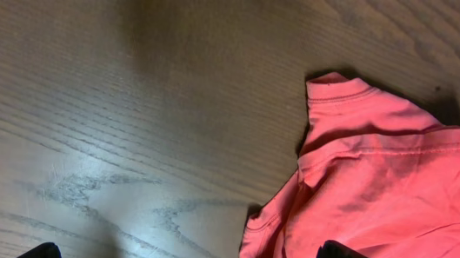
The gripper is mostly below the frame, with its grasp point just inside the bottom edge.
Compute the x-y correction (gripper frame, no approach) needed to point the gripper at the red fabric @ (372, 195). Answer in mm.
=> 160 millimetres right, 66 millimetres down
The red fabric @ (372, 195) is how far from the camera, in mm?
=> approx. 244 millimetres
